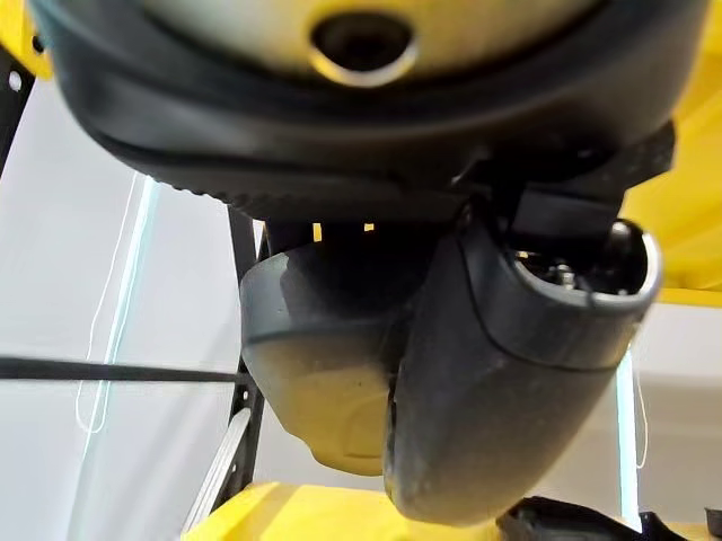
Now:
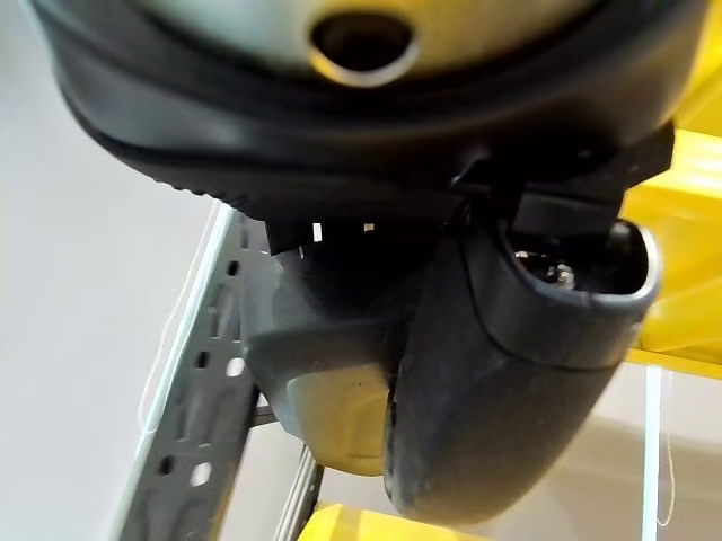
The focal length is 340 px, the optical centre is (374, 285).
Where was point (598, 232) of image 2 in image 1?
on the gripper
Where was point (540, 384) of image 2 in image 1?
on the gripper
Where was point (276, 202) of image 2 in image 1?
on the gripper
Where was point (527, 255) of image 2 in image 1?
on the gripper
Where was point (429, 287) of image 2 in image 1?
on the gripper
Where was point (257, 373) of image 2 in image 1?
on the gripper
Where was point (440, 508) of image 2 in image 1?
on the gripper
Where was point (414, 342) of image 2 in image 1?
on the gripper
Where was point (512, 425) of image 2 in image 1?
on the gripper
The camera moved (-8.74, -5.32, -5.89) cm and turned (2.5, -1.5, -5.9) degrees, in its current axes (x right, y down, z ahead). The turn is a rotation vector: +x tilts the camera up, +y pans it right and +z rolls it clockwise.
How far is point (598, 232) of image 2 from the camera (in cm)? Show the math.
Match in image 1: it moves with the camera, so can't triangulate
Depth ≈ 6.9 cm
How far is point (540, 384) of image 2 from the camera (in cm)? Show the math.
Match in image 1: it moves with the camera, so can't triangulate
Depth ≈ 7.3 cm
